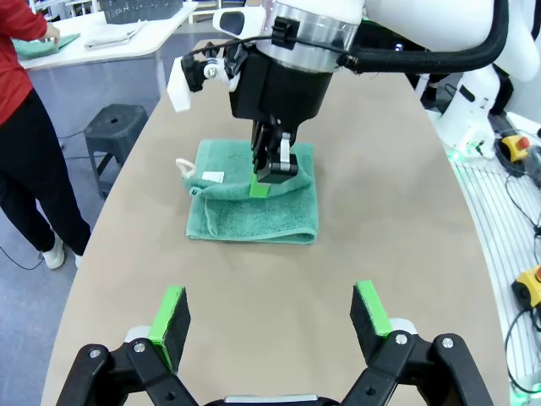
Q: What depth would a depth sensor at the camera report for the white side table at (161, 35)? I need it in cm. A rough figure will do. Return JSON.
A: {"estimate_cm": 87}
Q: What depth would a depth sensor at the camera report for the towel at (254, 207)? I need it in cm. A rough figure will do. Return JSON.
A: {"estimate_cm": 43}
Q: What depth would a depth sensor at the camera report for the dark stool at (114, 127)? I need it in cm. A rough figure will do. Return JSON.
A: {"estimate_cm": 123}
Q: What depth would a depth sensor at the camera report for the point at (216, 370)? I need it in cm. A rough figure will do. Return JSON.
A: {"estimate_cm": 30}
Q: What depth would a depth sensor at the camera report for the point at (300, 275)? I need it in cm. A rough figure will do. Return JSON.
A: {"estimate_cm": 37}
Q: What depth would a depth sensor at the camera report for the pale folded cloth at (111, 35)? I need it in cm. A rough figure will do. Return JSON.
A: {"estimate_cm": 86}
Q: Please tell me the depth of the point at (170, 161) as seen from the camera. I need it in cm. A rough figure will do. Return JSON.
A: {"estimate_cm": 48}
